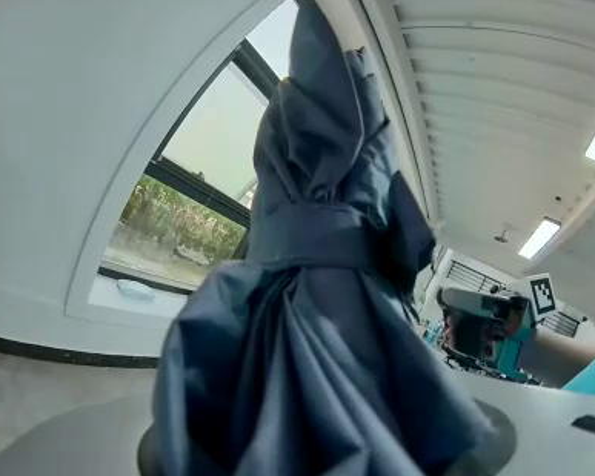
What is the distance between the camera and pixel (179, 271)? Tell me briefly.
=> The depth is 1.51 metres.
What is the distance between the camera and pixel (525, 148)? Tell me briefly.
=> The depth is 1.49 metres.
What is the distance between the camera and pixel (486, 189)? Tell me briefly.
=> The depth is 2.36 metres.
